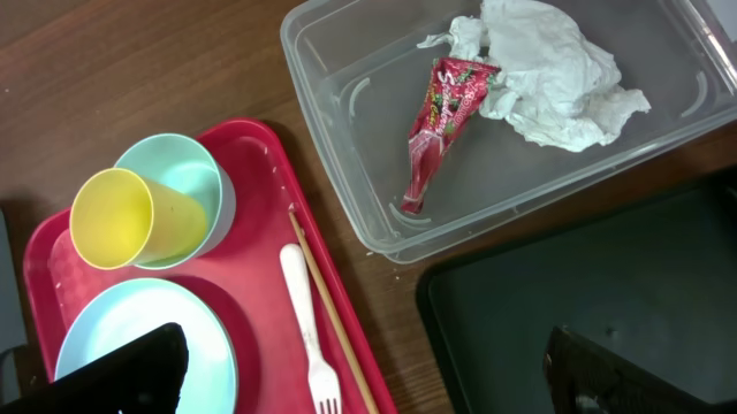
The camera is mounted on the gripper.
Going to the yellow cup after the red wrapper, would the gripper head left or right?
left
Would shifting the yellow cup a little to the left in the picture bring it closer to the tissue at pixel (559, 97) there?
no
Does dragging the tissue rightward take it away from the middle of the image?
yes
